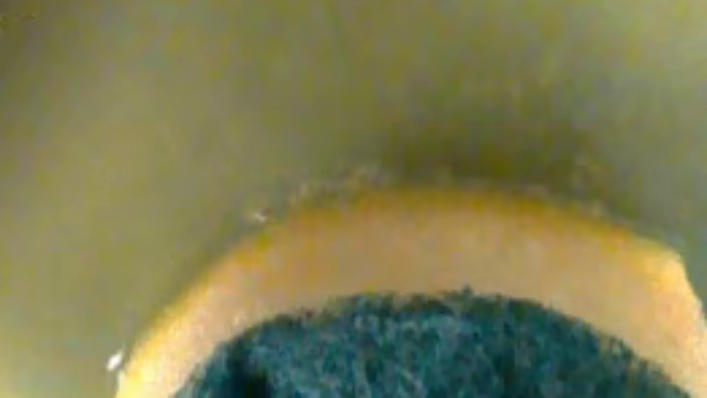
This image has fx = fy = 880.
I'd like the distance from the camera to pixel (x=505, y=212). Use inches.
The camera is 3.2in from pixel (x=505, y=212).
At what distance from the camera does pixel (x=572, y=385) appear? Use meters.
It's about 0.075m away.
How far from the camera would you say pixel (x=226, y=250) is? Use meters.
0.089m from the camera.
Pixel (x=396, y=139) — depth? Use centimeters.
Maybe 8.5cm.
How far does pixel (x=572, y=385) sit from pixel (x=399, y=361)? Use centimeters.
Around 1.5cm.
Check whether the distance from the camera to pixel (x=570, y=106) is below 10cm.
yep
